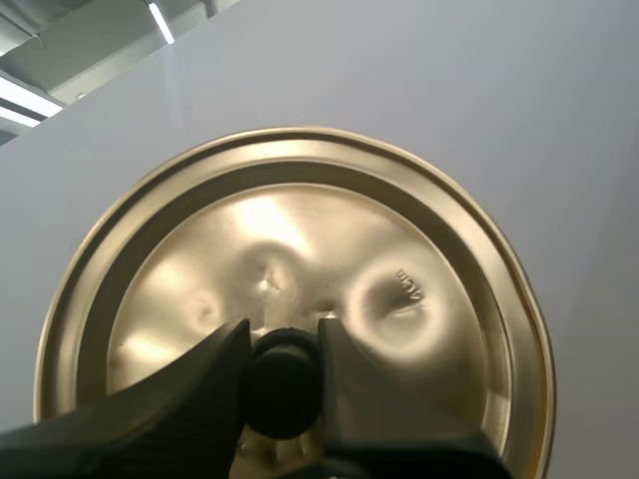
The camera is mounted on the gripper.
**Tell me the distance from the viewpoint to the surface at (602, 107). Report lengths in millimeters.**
434

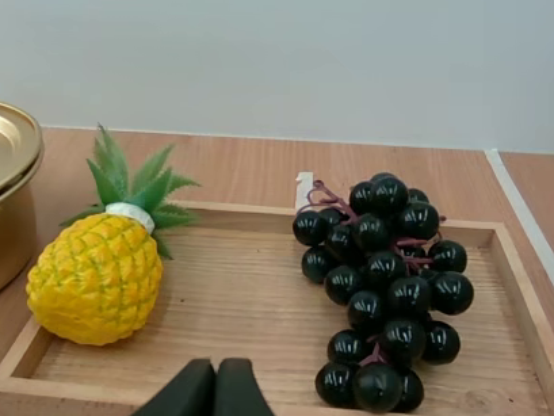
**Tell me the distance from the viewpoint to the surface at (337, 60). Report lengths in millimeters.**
442

